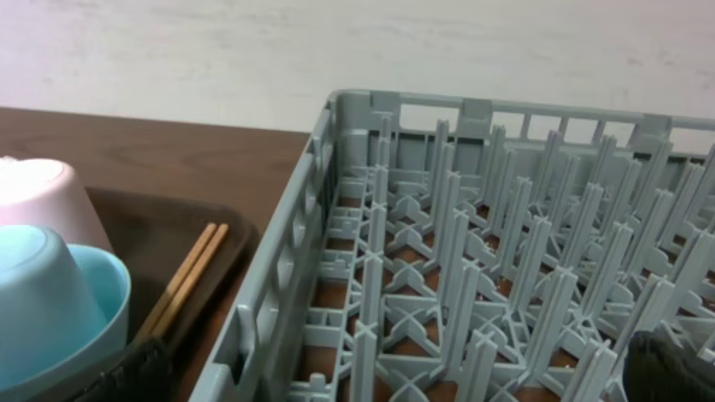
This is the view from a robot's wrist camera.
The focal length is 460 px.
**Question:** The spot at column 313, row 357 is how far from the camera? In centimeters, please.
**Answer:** around 29.5 centimeters

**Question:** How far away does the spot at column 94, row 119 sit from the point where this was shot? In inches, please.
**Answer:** around 24.9 inches

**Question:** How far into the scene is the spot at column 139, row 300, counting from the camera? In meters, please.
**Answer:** around 0.343 meters

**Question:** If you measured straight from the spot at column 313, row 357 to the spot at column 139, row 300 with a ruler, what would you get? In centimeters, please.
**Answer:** around 14.1 centimeters

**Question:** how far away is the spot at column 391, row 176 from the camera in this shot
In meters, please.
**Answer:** around 0.486 meters

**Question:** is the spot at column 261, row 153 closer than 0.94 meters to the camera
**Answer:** yes

